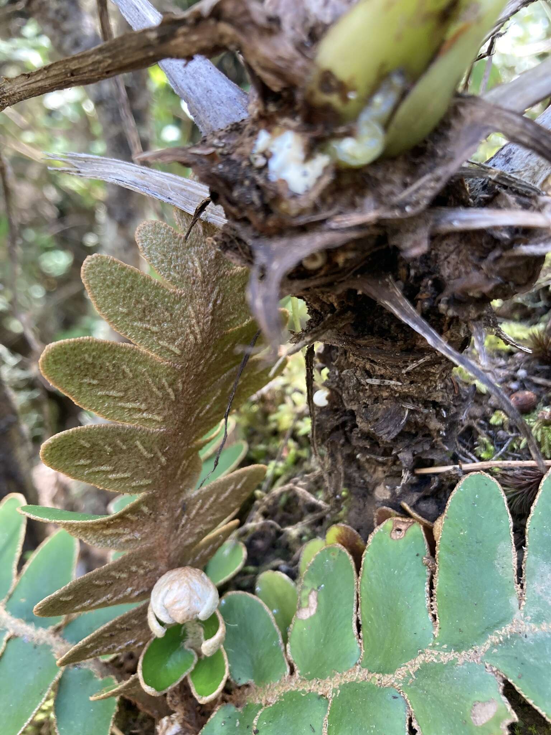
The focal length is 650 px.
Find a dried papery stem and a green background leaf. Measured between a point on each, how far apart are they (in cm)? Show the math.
Dried papery stem: at (143, 182), depth ≈ 14.5 cm
Green background leaf: at (475, 564), depth ≈ 13.9 cm
Offset in the image plane ≈ 11.0 cm
Depth offset = 14.5 - 13.9 = 0.6 cm
Straight-line distance = √(offset in the image plane² + depth offset²) = √(11.0² + 0.6²) = 11.0 cm
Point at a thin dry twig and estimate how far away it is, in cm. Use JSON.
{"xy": [230, 403], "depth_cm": 14.0}
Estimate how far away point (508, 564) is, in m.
0.137
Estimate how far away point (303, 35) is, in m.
0.101
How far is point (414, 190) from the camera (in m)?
0.103
